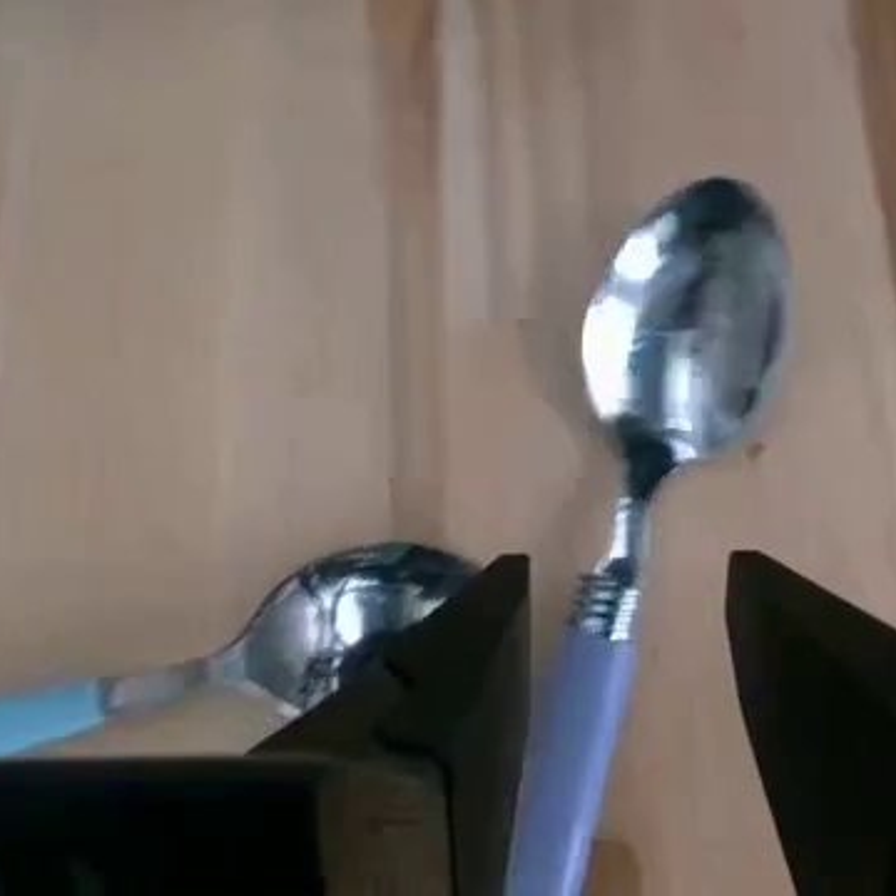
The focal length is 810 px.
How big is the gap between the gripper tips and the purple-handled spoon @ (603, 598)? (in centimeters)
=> ~3.2cm
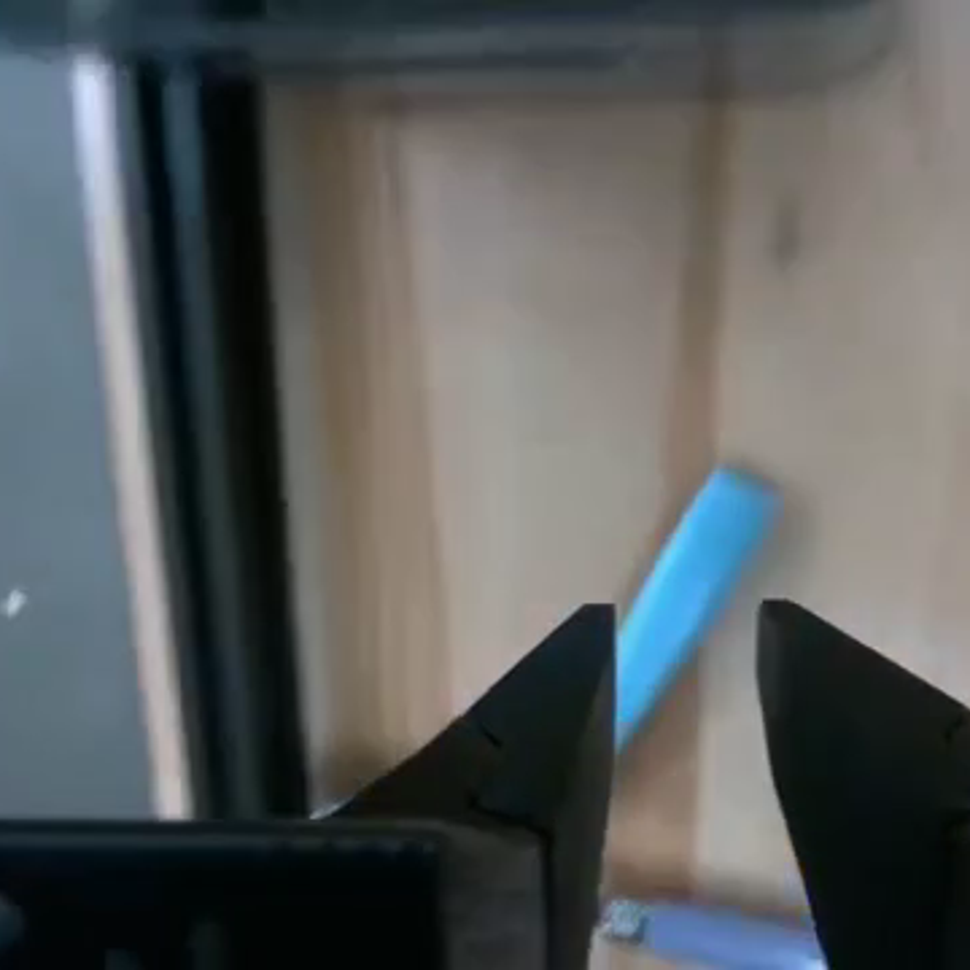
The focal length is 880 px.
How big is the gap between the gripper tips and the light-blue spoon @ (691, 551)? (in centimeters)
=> ~6.3cm
